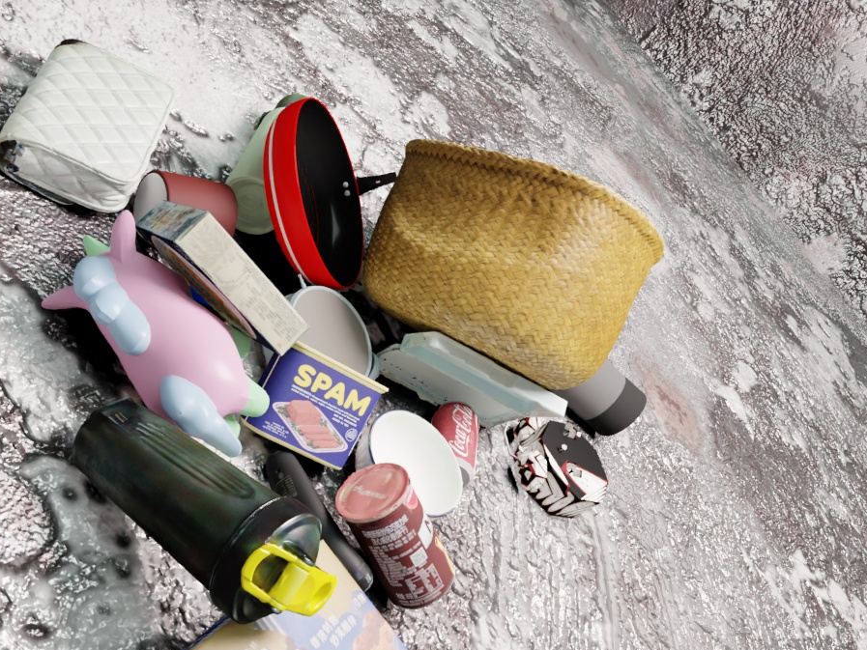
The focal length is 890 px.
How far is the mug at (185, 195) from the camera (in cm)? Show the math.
Opposite edges: (134, 194), (237, 209)
Real span ~ 10.8 cm
Apparent span = sqrt((237 - 134)**2 + (209 - 194)**2) = 104 px
Distance = focal length * real span / apparent span = 890 * 10.8 / 104 = 92.4 cm
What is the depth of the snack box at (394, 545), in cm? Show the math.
Opposite edges: (360, 468), (433, 601)
Real span ~ 13.8 cm
Apparent span = sqrt((433 - 360)**2 + (601 - 468)**2) = 152 px
Distance = focal length * real span / apparent span = 890 * 13.8 / 152 = 80.8 cm
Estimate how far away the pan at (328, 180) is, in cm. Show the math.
Opposite edges: (315, 97), (315, 283)
Real span ~ 21.9 cm
Apparent span = 283 - 97 = 186 px
Distance = focal length * real span / apparent span = 890 * 21.9 / 186 = 104.8 cm
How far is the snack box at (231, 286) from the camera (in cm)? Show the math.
Opposite edges: (156, 205), (290, 348)
Real span ~ 18.1 cm
Apparent span = sqrt((290 - 156)**2 + (348 - 205)**2) = 196 px
Distance = focal length * real span / apparent span = 890 * 18.1 / 196 = 82.2 cm
